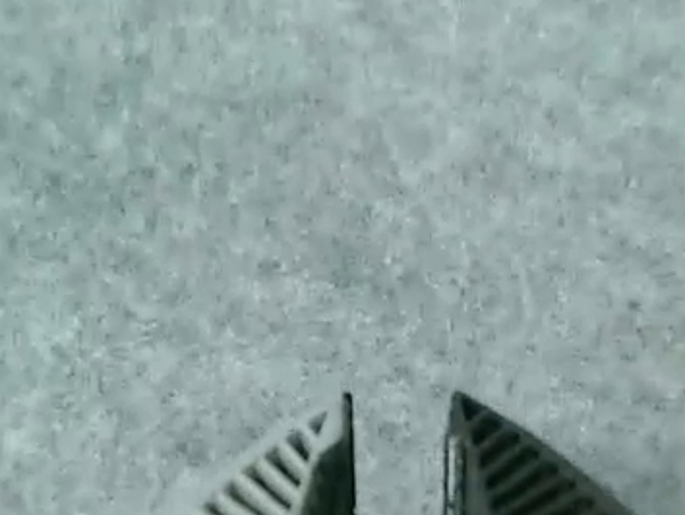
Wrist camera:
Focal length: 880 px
Report the depth value at the spot at x=233, y=78. [metres] Round it. Leave out the unit. 0.21
Please determine how far apart the spot at x=480, y=314 and the spot at x=449, y=287 are. [metres] Round it. Leave out the unit. 0.01
What distance is the spot at x=577, y=341 from the camera at? [metres] Round it. Leave out the unit. 0.18
How far back from the lens is the spot at x=306, y=204? [metres] Round it. Leave out the unit. 0.19
How far into the scene is the spot at x=542, y=287, counting from the camera? [metres] Round it. Leave out the unit. 0.18
At what distance from the camera does the spot at x=473, y=244 appear? [metres] Round it. Leave out the unit. 0.19
Looking at this photo, what's the depth of the spot at x=480, y=314? [metres] Round it. Leave out the unit. 0.18
depth from camera for the spot at x=449, y=287
[metres] Round it. Leave out the unit. 0.18
